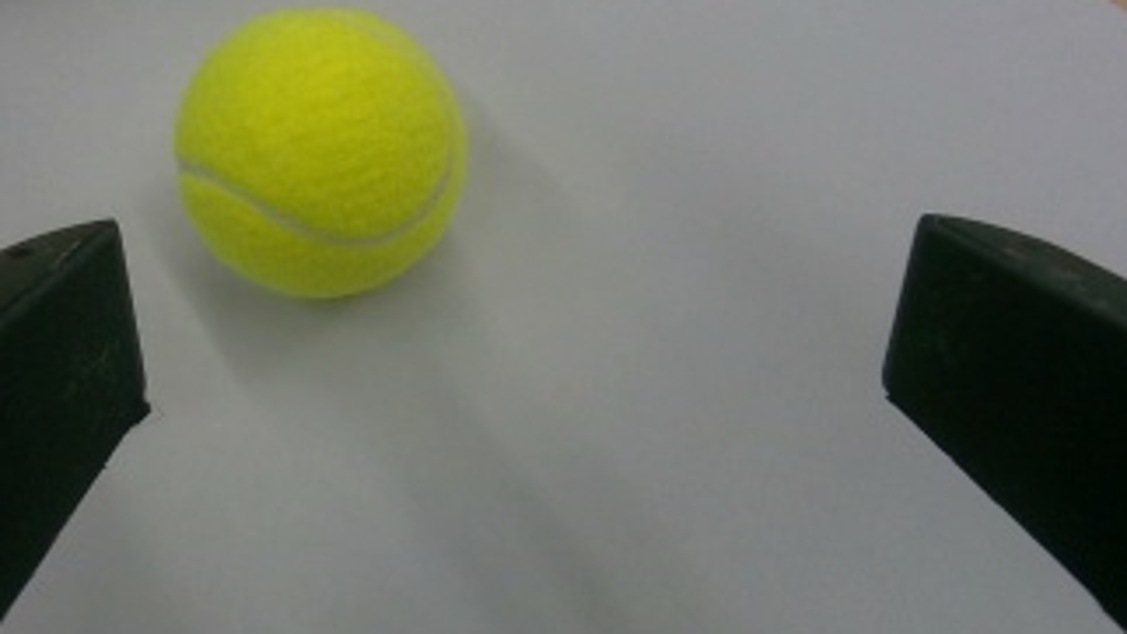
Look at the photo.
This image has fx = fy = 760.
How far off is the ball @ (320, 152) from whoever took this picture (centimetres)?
15.2 cm.
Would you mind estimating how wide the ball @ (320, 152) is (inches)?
2.5 in.
